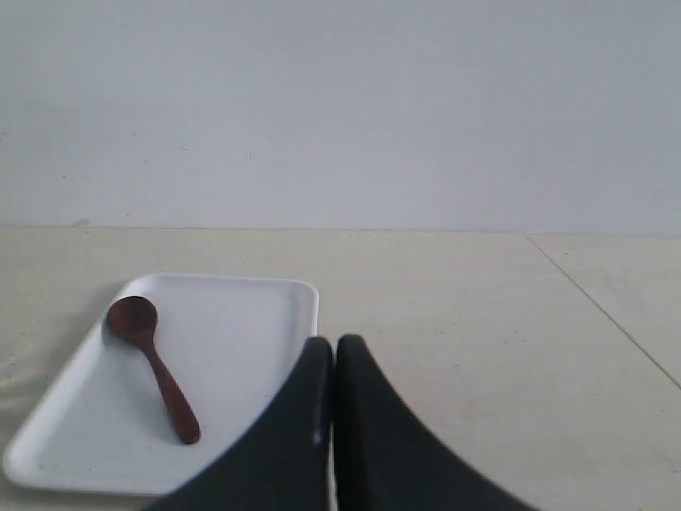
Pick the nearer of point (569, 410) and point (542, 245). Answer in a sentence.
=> From the camera's viewpoint, the closer of point (569, 410) and point (542, 245) is point (569, 410).
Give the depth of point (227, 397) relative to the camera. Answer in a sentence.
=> The distance between the lens and point (227, 397) is 0.410 m.
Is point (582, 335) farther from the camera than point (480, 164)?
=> no
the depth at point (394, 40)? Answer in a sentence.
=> Point (394, 40) has a depth from the camera of 0.593 m.
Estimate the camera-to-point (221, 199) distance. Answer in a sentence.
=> The camera is separated from point (221, 199) by 0.675 m.
